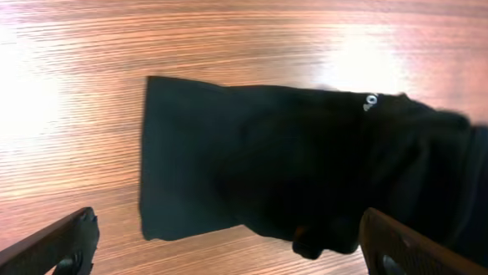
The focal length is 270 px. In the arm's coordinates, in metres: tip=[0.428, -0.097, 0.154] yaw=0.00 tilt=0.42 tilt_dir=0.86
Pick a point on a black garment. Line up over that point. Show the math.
Black garment: pixel (272, 158)
Spot straight below the gripper: (180, 136)
Error right in the picture ≈ 0.092 m
Error up in the picture ≈ -0.025 m
Picture right, in the arm's axes = (cos(yaw), sin(yaw)) = (cos(0.00), sin(0.00)) = (1.000, 0.000)
Picture up, in the arm's axes = (-sin(yaw), cos(yaw)) = (0.000, 1.000)
Move = error right × picture right + error up × picture up = 0.092 × (1.000, 0.000) + (-0.025) × (0.000, 1.000) = (0.092, -0.025) m
New position = tip + move = (0.428, -0.097) + (0.092, -0.025) = (0.520, -0.122) m
Length of the move = √(0.092² + (-0.025)²) = 0.095 m
Lined up before moving (within 0.02 m)? 0.095 ≥ 0.02, so no
